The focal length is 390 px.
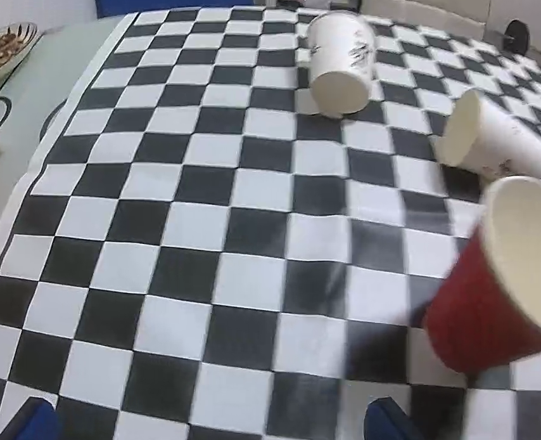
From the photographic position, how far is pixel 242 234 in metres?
0.281

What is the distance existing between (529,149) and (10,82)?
0.601 m

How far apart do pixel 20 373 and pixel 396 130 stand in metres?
0.378

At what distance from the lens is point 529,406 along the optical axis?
213mm

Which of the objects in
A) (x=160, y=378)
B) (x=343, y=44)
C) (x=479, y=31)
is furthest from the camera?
(x=479, y=31)

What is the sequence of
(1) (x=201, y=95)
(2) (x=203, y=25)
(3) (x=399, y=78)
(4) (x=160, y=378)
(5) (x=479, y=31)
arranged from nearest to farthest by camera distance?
(4) (x=160, y=378) → (1) (x=201, y=95) → (3) (x=399, y=78) → (2) (x=203, y=25) → (5) (x=479, y=31)

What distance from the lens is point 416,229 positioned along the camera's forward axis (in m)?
0.291

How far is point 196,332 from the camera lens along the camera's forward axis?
0.237 meters

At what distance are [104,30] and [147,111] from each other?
0.235 meters

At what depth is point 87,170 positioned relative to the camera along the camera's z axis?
0.317 m

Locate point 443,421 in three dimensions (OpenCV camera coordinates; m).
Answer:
(0.117, 0.121, 0.208)

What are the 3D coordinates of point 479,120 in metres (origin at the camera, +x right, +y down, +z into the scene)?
(0.171, -0.086, 0.279)

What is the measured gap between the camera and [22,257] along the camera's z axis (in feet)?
0.865

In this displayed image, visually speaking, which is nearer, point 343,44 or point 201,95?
point 343,44

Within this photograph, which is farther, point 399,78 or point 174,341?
point 399,78

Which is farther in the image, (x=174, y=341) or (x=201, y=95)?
(x=201, y=95)

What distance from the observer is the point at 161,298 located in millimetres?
249

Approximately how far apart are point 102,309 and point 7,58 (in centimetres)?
43.7

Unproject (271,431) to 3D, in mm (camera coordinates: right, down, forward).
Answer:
(4, 121, 203)

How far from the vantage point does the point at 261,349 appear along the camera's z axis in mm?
232

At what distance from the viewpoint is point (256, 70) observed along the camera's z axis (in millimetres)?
404

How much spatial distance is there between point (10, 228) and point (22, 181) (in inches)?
2.10

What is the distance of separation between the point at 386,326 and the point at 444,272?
0.067 metres
